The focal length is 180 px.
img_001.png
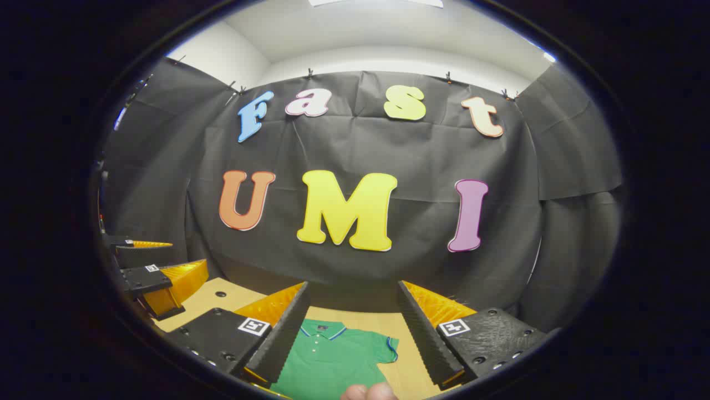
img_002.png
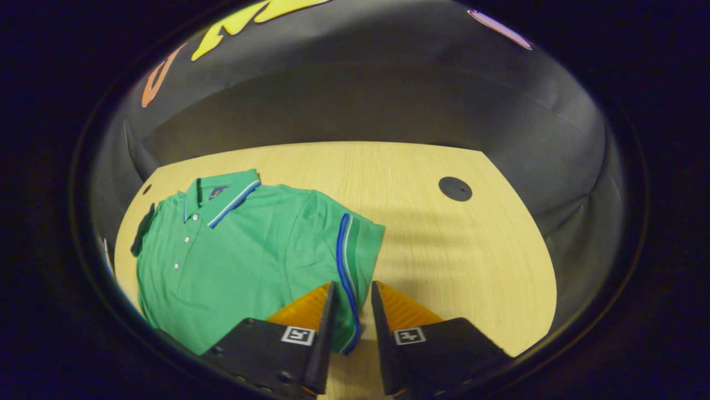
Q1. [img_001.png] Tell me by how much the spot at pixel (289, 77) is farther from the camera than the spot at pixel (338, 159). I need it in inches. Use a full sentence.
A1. The camera's distance to the spot at pixel (289, 77) is greater than its distance to the spot at pixel (338, 159) by 4.8 inches.

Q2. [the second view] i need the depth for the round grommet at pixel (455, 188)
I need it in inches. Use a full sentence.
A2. From where the picture was taken, the round grommet at pixel (455, 188) is about 9.1 inches away.

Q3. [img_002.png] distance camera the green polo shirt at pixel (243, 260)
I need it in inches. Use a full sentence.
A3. Along the camera's viewing axis, the green polo shirt at pixel (243, 260) is 5.9 inches out.

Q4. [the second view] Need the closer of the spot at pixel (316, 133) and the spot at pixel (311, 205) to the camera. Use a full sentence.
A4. In the depth comparison of the spot at pixel (316, 133) and the spot at pixel (311, 205), the closer one is the spot at pixel (311, 205).

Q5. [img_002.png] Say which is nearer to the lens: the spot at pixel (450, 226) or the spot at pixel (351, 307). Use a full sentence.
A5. Between the spot at pixel (450, 226) and the spot at pixel (351, 307), the lens is nearest to the spot at pixel (351, 307).

